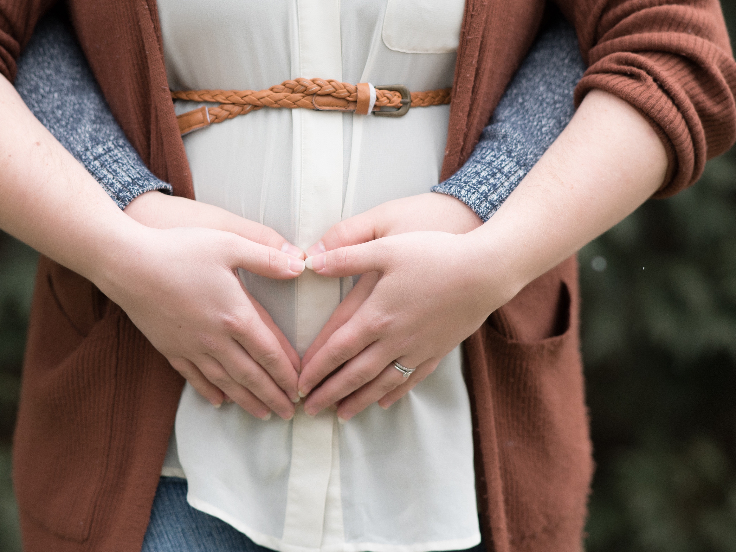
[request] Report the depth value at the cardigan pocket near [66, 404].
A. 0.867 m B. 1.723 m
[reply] A. 0.867 m
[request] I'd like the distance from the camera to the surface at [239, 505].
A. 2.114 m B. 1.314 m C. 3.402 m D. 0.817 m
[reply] D. 0.817 m
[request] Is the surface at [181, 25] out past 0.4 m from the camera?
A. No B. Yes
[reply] B. Yes
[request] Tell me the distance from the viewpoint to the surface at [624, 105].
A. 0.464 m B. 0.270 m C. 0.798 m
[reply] C. 0.798 m
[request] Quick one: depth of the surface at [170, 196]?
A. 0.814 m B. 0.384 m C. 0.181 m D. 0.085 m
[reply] A. 0.814 m
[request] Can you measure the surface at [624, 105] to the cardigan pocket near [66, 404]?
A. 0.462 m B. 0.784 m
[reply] A. 0.462 m
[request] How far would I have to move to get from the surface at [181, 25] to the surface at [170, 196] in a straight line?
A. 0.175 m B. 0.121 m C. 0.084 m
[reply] B. 0.121 m
